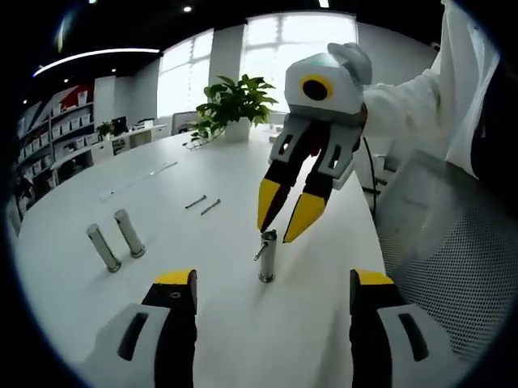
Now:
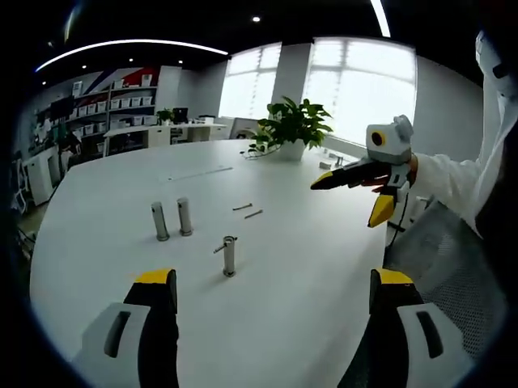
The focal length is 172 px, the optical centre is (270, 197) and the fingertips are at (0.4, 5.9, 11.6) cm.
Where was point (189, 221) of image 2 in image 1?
[137, 238]
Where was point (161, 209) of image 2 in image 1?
[99, 233]
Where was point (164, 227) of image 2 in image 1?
[111, 254]
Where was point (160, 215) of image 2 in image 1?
[101, 240]
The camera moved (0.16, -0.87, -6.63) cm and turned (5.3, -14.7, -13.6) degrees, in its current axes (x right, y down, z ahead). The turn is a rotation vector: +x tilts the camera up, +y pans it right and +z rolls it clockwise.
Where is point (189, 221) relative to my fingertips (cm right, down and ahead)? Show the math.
In image 1: (137, 238)
Lens distortion: too large to triangulate
Depth ≈ 27.5 cm
Right of the camera ≈ -14.1 cm
Down from the camera ≈ 4.3 cm
From the fingertips = (right, down, depth) − fingertips = (-14.1, 4.3, 27.5) − (0.4, 5.9, 11.6) = (-14.5, -1.6, 15.9) cm
If I closed now, would that point be between the fingertips? no
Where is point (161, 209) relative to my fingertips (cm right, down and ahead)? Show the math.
In image 1: (99, 233)
Lens distortion: too large to triangulate
Depth ≈ 23.6 cm
Right of the camera ≈ -17.6 cm
Down from the camera ≈ 2.0 cm
From the fingertips = (right, down, depth) − fingertips = (-17.6, 2.0, 23.6) − (0.4, 5.9, 11.6) = (-18.0, -3.9, 12.0) cm
If I closed now, would that point be between the fingertips? no
